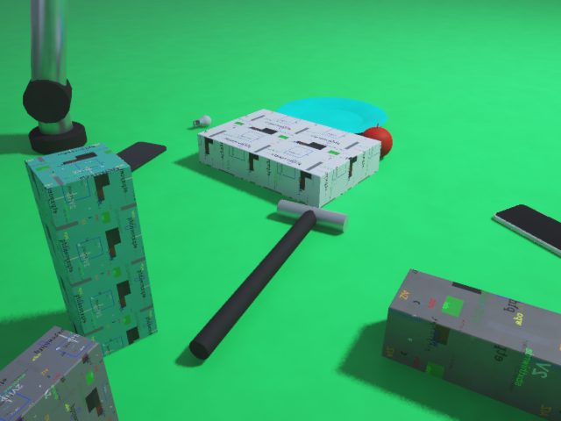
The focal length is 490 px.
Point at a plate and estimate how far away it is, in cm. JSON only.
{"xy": [336, 113], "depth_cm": 119.8}
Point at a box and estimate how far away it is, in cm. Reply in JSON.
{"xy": [95, 243], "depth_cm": 46.8}
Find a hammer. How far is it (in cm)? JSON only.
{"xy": [265, 272], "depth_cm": 62.0}
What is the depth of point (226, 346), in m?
0.542
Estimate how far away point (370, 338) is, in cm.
55.3
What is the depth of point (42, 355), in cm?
31.5
